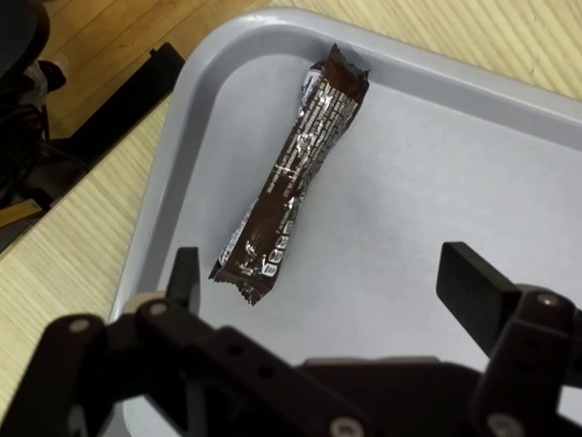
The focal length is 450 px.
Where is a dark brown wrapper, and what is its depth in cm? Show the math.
Location: (290, 181)
Opposite edges: (237, 287), (347, 61)
Span in pixels = √((347 - 237)² + (287 - 61)²) = 251 px
Physical span ≈ 13.0 cm
Distance = focal length · physical span / span in pixels = 450 · 13.0 / 251 = 23.3 cm
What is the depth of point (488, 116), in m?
0.237
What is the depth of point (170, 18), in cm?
93.4
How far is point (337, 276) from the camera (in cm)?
26.3
